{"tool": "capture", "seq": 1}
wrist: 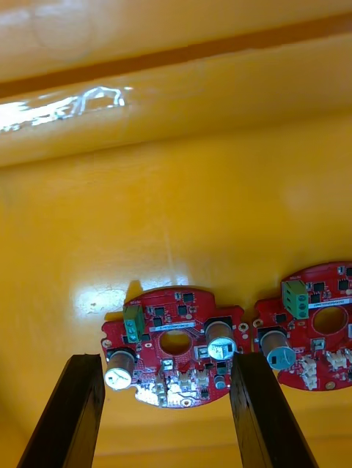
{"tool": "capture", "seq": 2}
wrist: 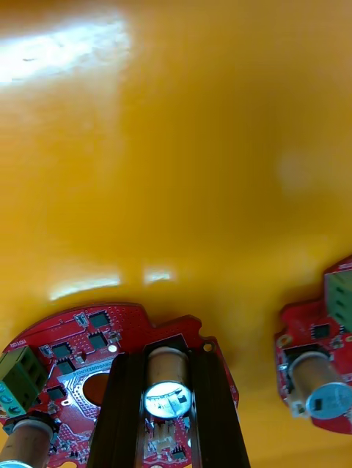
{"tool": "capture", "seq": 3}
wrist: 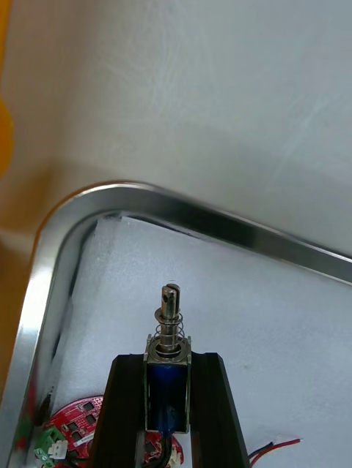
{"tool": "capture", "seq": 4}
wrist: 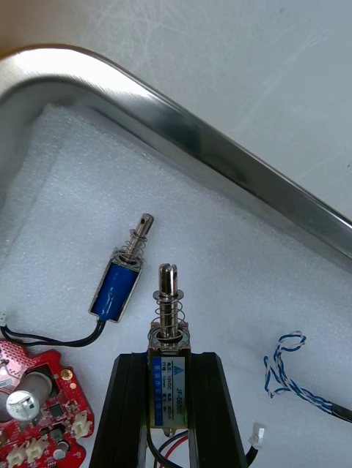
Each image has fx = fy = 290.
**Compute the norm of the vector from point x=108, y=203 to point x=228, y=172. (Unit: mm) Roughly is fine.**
About 58 millimetres

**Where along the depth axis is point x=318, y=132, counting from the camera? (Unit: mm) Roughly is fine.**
About 131 millimetres

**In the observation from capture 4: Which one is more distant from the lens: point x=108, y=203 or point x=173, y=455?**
Point x=173, y=455

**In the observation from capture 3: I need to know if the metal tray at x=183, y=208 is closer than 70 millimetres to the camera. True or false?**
False

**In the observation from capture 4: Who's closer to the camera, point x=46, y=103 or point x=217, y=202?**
Point x=46, y=103

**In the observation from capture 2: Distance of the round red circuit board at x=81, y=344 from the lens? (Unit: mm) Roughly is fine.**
About 100 millimetres

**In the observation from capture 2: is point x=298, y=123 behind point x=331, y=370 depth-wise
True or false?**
False

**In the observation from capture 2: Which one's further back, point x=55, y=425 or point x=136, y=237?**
Point x=55, y=425

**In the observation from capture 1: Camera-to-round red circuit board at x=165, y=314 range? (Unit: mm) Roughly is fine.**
About 171 millimetres

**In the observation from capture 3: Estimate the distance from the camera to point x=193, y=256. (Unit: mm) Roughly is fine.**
About 148 millimetres

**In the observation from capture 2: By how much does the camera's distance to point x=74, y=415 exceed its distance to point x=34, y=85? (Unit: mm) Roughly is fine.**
About 43 millimetres

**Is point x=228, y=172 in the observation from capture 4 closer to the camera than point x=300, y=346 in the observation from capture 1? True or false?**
True

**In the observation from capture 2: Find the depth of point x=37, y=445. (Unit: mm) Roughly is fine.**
About 105 millimetres

